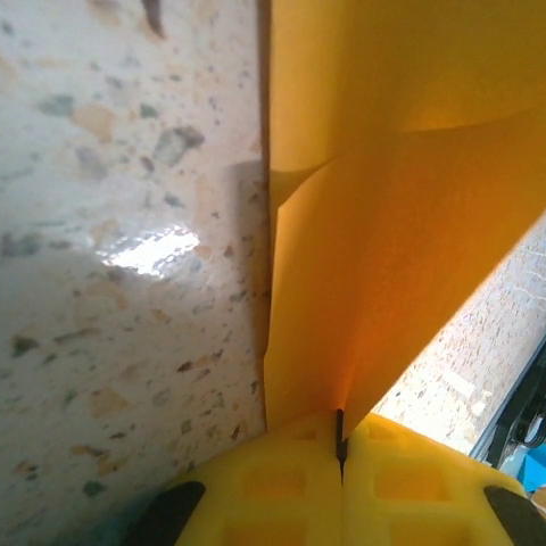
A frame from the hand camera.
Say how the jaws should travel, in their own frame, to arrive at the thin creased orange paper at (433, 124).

right: 1.4 cm, up: 6.2 cm, forward: 0.7 cm

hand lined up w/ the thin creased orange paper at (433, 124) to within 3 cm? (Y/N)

N

